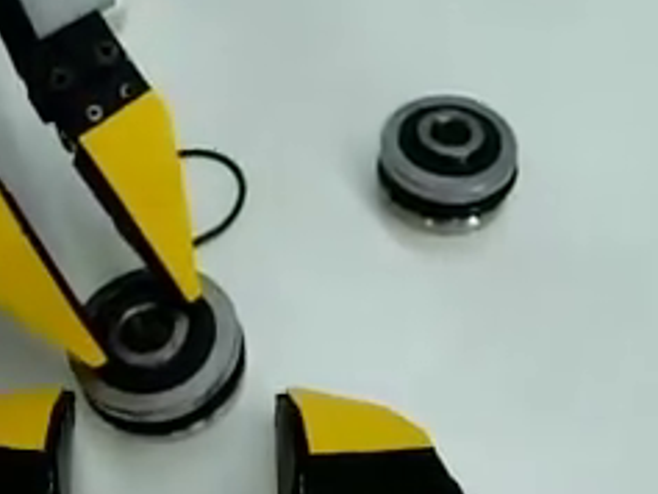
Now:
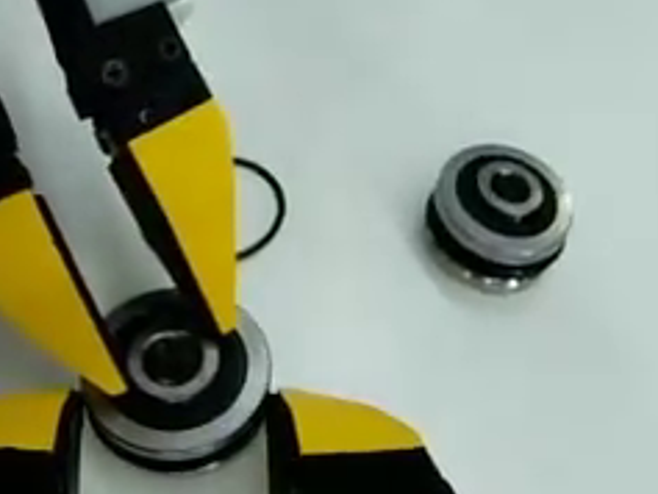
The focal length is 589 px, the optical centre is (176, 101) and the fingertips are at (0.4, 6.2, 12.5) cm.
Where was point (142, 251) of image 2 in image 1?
[114, 238]
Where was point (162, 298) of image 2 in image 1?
[135, 278]
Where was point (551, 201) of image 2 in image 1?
[494, 138]
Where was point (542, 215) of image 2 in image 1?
[486, 152]
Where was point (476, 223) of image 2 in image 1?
[421, 170]
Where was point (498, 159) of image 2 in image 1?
[437, 109]
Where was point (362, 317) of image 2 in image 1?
[325, 274]
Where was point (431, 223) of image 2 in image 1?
[382, 176]
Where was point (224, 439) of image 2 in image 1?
[203, 396]
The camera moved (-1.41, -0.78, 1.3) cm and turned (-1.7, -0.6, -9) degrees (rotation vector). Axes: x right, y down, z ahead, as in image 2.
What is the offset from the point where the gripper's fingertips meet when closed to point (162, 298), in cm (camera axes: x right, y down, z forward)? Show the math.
Match in image 1: (135, 278)
Lens distortion: small
Without the rotation = (135, 278) rotated by (1.7, 0.6, 9) degrees = (116, 251)
Disparity in y = 251 - 298 = -47 px
Pixels from centre = 251 - 101 = 150 px
Depth = (focal length * move down - pixels from centre * move ahead) / disparity = (589 * (-0.78) - 150 * 1.3) / (-47) = (-459.42 - 195) / (-47) = -654.42 / (-47) = 13.9 cm
Right of the camera ≈ -0.3 cm
Down from the camera ≈ 4.8 cm
From the fingertips = (right, down, depth) - fingertips = (-0.3, 4.8, 13.9) - (0.4, 6.2, 12.5) = (-0.7, -1.4, 1.4) cm
Is that point where the fingertips would close? maybe
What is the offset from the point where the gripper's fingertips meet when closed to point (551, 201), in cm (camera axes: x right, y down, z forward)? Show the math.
Match in image 1: (494, 138)
Lens distortion: too large to triangulate
Depth by eye ≈ 13.6 cm
Right of the camera ≈ 10.3 cm
Down from the camera ≈ 2.7 cm
From the fingertips = (right, down, depth) - fingertips = (10.3, 2.7, 13.6) - (0.4, 6.2, 12.5) = (9.9, -3.5, 1.1) cm
Is that point where the fingertips would close? no
